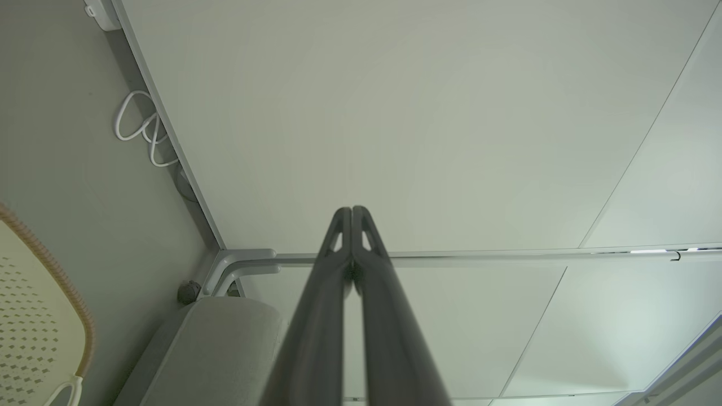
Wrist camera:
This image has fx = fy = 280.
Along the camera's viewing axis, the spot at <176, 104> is sixty-three centimetres out.
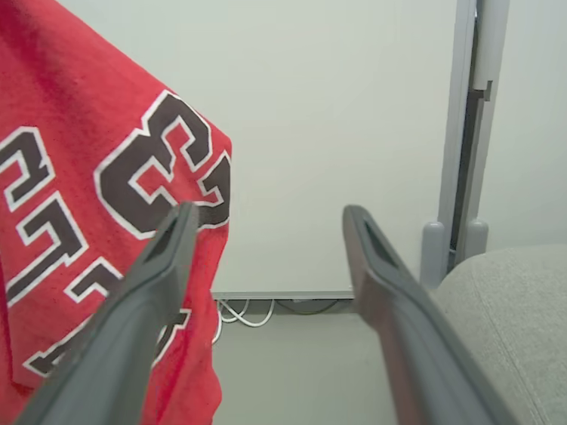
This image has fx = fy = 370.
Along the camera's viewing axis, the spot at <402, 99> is sixty-three centimetres out.
